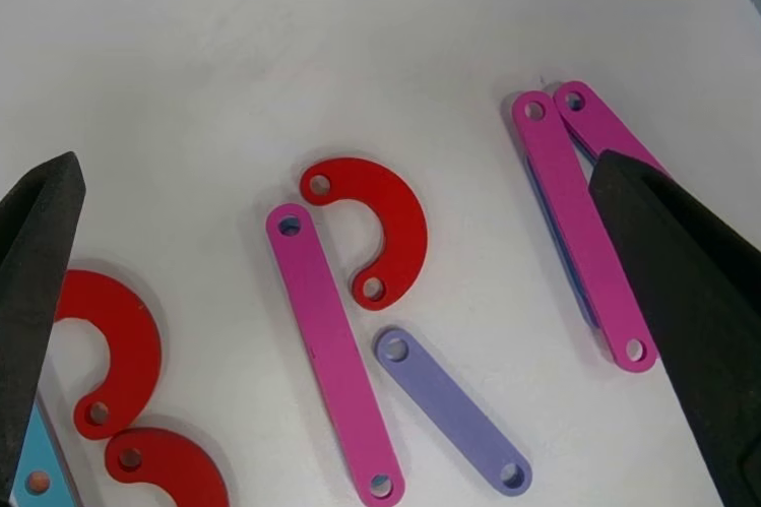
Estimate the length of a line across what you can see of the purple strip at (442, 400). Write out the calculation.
True size: about 9.1 cm
Edges: (379, 331), (524, 490)
Size in the image = sqrt((524 - 379)^2 + (490 - 331)^2) = 215 px
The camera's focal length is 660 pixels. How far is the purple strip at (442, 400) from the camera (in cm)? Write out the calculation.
Distance = focal length * true size / size in the image = 660 * 9.1 / 215 = 27.9 cm
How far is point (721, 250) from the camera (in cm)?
9.1
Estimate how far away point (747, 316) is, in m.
0.08
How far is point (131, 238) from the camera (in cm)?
28.4
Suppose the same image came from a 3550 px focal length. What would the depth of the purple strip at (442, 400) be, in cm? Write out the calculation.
Distance = focal length * true size / size in the image = 3550 * 9.1 / 215 = 150.3 cm
